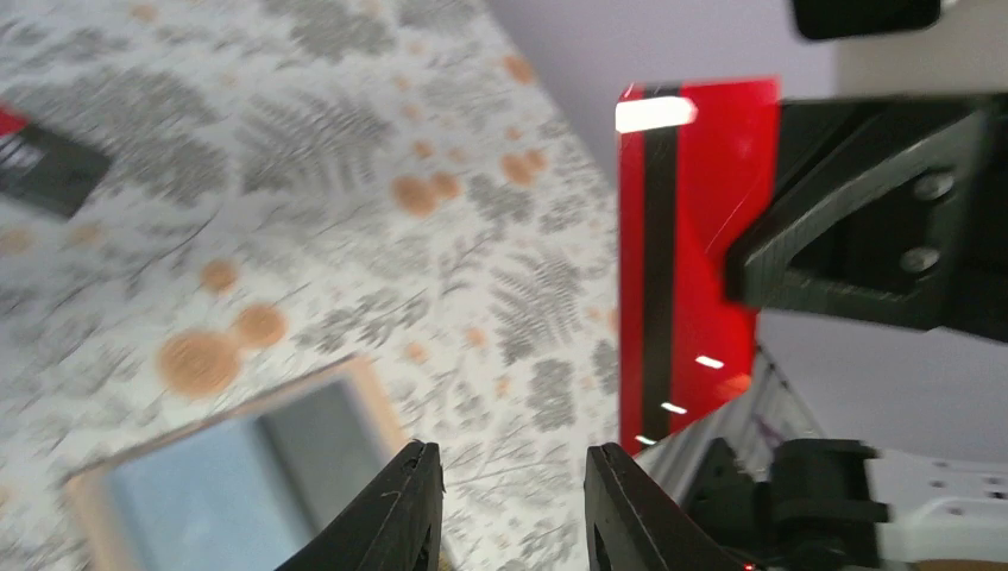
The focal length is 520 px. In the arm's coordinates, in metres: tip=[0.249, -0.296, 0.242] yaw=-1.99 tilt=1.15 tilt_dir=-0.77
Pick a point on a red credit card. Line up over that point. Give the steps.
Red credit card: pixel (698, 137)
Spot straight below the gripper: below the picture
Gap right in the picture: about 0.019 m
Gap up in the picture: about 0.064 m
Picture right, in the arm's axes = (cos(yaw), sin(yaw)) = (cos(-1.99), sin(-1.99)) = (-0.407, -0.913)
Picture up, in the arm's axes = (-sin(yaw), cos(yaw)) = (0.913, -0.407)
Move = gap right * picture right + gap up * picture up = 0.019 * (-0.407, -0.913) + 0.064 * (0.913, -0.407) = (0.051, -0.043) m
Target = tip + move = (0.249, -0.296) + (0.051, -0.043) = (0.300, -0.339) m
Distance to move = sqrt(0.051^2 + (-0.043)^2) = 0.067 m
Lined up before the move (within 0.02 m)? 0.067 >= 0.02, so no
